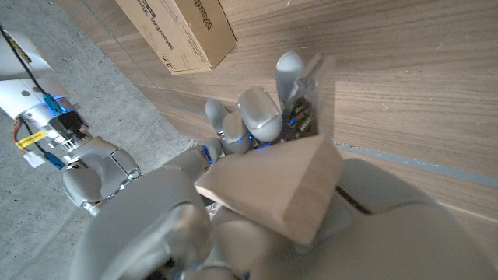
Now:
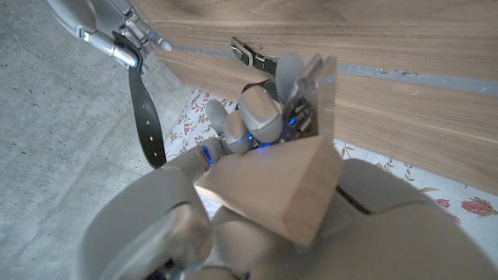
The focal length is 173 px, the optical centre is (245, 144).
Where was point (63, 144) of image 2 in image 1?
[57, 191]
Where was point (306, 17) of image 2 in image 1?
hidden
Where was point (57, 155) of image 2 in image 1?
[49, 203]
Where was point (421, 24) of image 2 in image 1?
[351, 117]
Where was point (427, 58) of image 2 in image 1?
[362, 137]
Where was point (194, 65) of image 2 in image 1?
[191, 121]
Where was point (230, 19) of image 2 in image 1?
[222, 95]
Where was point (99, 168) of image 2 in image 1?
[88, 215]
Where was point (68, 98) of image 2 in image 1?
hidden
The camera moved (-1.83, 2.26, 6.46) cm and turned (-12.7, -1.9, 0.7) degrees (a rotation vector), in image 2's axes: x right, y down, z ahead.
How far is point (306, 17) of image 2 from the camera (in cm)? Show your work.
Same point in image 1: hidden, so can't triangulate
Depth by eye ≈ 26.2 cm
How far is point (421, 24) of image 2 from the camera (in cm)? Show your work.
Same point in image 1: (351, 117)
Lens distortion: small, but non-square pixels can throw off triangulation
Depth by eye ≈ 19.7 cm
